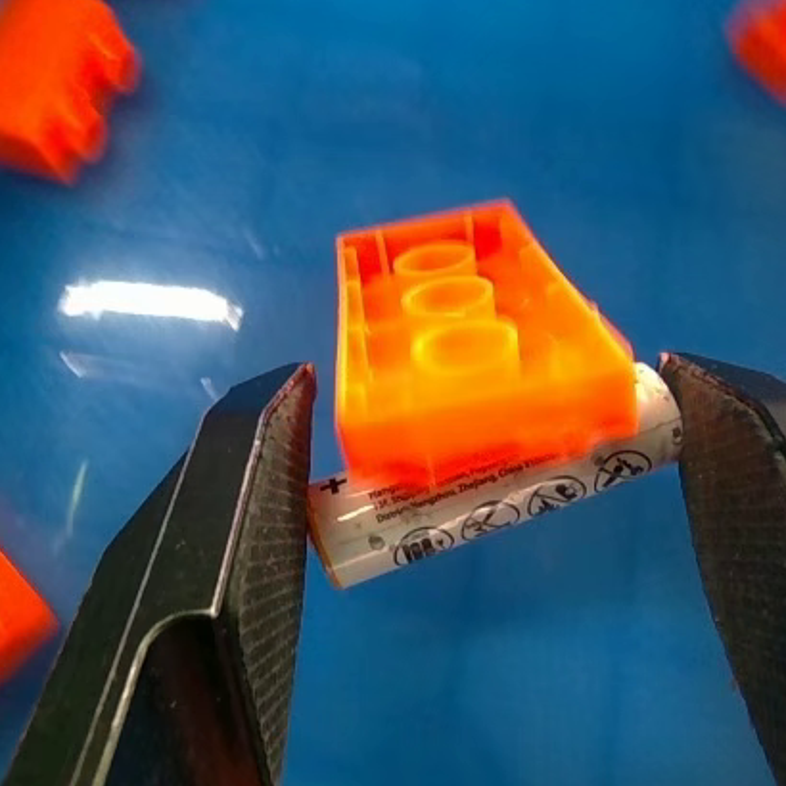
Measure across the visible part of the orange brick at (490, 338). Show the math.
Physical size: about 3.2 cm
Edge pixels: (338, 371), (599, 315)
Size in pixels = sqrt((599 - 338)^2 + (371 - 315)^2) = 267 px
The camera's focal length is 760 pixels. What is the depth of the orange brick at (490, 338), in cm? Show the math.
Depth = focal length * physical size / size in pixels = 760 * 3.2 / 267 = 9.1 cm
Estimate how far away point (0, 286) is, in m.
0.153
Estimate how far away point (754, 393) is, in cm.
8.3
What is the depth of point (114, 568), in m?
0.067
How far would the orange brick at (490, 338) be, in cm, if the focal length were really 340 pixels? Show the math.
Depth = focal length * physical size / size in pixels = 340 * 3.2 / 267 = 4.1 cm
